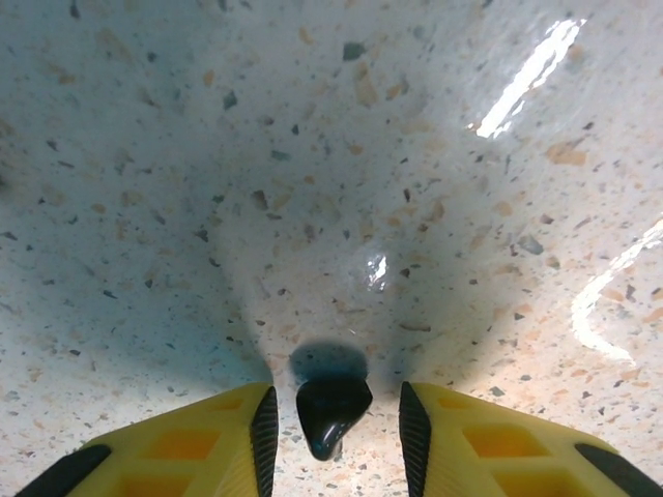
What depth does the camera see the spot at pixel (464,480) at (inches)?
approx. 2.1 inches

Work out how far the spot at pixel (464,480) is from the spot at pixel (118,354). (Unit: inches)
approx. 2.9 inches

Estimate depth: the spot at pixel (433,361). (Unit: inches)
approx. 3.4 inches

